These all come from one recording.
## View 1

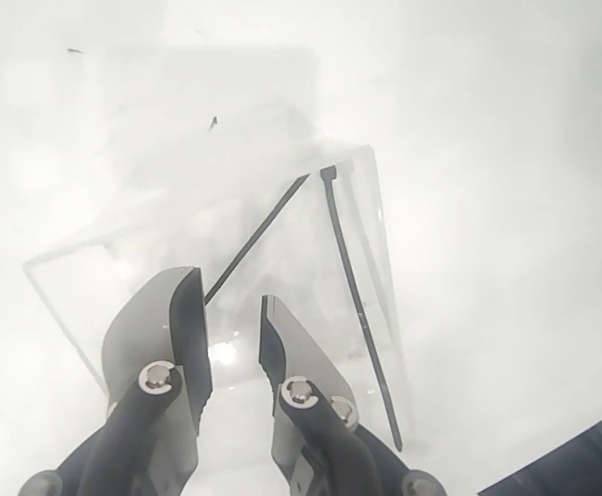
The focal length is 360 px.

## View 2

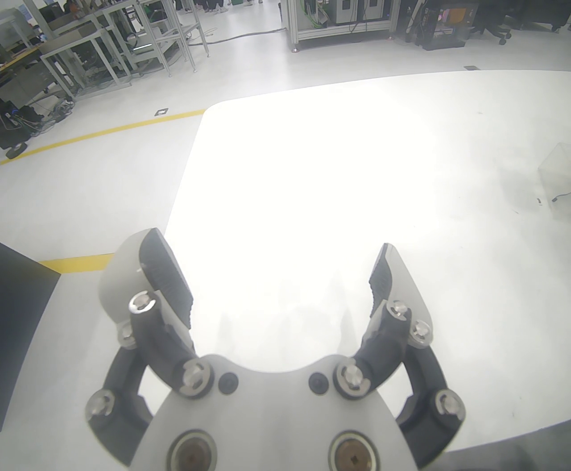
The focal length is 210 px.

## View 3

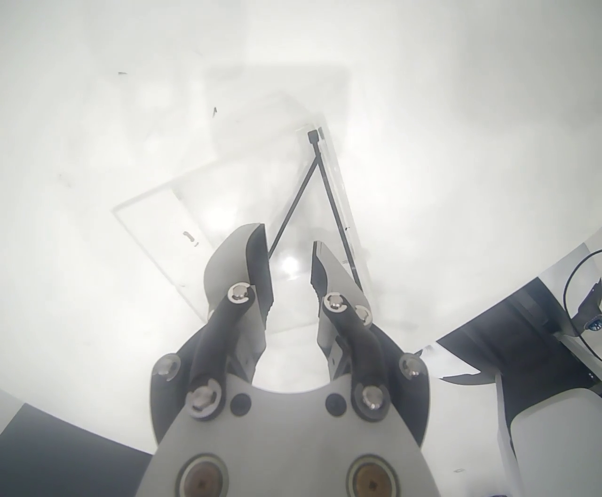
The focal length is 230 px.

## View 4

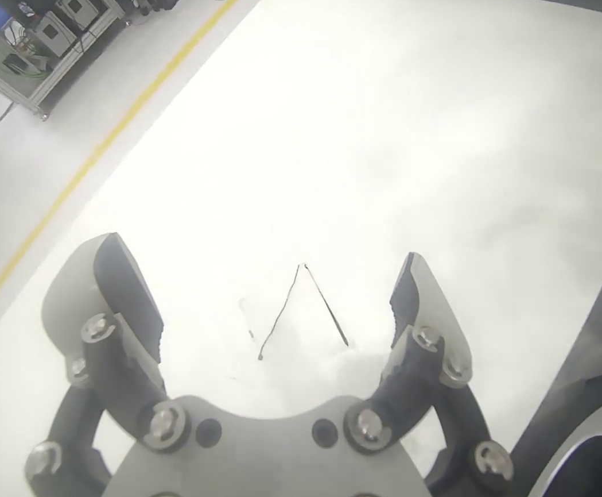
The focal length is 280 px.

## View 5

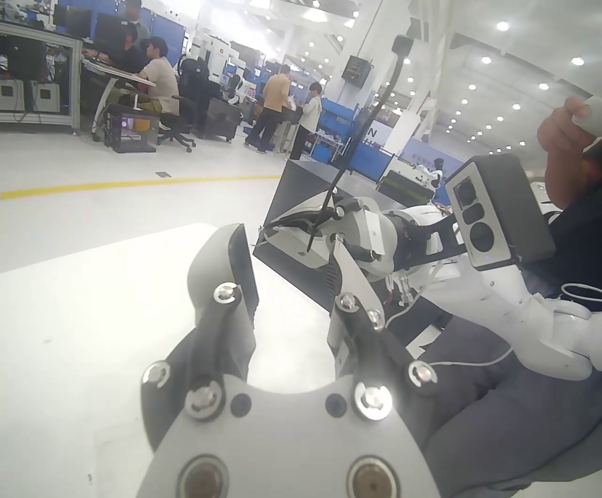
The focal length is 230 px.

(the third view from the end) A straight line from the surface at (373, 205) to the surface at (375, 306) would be 82 mm long.
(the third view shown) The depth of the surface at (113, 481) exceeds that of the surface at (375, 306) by 197 mm.
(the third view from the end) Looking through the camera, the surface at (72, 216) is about 147 mm away.
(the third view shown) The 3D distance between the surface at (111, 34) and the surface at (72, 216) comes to 115 mm.
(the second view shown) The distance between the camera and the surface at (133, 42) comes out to 2971 mm.
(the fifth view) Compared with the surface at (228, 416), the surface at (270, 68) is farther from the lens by 4672 mm.
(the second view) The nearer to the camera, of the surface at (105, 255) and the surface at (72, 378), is the surface at (72, 378).
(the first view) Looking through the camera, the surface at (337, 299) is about 150 mm away.
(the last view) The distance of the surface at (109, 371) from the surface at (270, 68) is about 6042 mm.
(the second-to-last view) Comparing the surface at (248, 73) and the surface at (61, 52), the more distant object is the surface at (61, 52).
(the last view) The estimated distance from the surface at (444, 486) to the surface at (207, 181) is 3005 mm.
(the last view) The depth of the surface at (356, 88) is 5279 mm.
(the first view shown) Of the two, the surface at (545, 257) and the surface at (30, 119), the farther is the surface at (545, 257).
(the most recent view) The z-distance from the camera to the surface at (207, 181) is 2735 mm.
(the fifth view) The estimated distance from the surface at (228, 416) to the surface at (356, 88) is 6733 mm.
